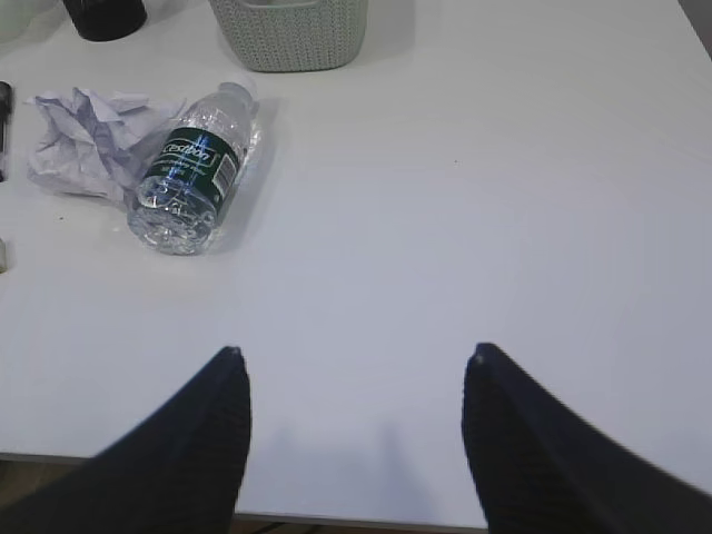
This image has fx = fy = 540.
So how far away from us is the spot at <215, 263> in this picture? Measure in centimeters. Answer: 41.3 cm
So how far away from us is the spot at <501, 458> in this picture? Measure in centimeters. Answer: 9.4 cm
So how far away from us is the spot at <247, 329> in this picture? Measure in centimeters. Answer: 37.7 cm
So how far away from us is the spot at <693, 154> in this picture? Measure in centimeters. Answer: 44.7 cm
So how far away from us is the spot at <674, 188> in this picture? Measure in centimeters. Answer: 42.6 cm
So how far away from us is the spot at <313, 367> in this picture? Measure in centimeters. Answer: 35.7 cm
